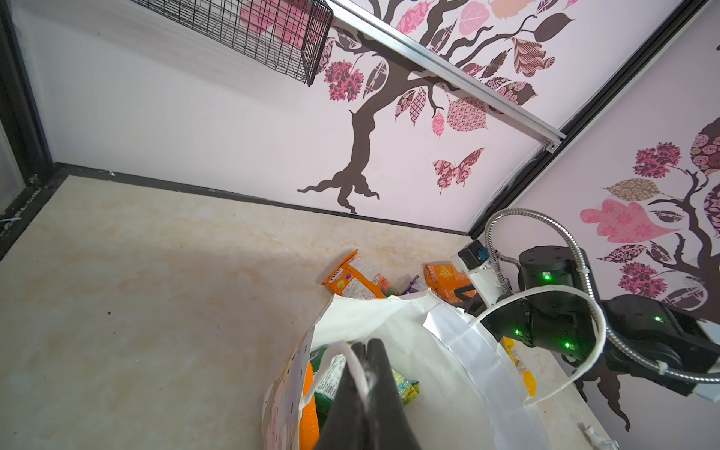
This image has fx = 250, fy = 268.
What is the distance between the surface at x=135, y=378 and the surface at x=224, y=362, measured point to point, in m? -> 0.097 meters
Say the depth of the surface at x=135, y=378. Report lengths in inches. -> 12.3 inches
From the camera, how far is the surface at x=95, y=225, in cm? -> 41.0 centimeters
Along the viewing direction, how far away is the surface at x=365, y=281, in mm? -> 539 millimeters
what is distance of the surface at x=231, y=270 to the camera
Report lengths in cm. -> 46.2 centimeters
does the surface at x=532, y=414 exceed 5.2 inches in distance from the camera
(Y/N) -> Y
